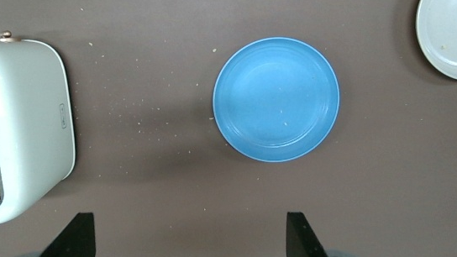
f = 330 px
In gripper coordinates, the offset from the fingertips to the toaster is 22.3 cm left, 6.7 cm up and 22.7 cm forward.
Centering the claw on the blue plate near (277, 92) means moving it 11.5 cm right and 3.5 cm up.
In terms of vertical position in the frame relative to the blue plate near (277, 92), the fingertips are further down.
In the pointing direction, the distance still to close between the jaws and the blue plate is 36.5 cm.
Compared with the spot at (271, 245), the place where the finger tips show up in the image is higher.
